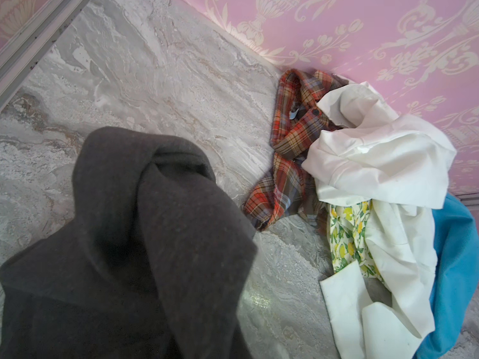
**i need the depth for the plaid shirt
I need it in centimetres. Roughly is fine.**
36 cm

